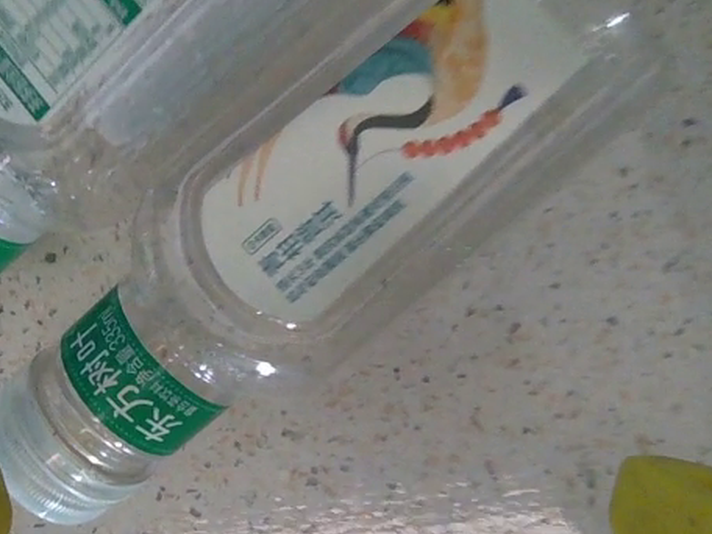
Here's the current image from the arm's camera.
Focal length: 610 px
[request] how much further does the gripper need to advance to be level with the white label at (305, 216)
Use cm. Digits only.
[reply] 3.8
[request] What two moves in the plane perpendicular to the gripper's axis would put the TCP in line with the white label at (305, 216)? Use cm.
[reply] left by 0.0; up by 2.9
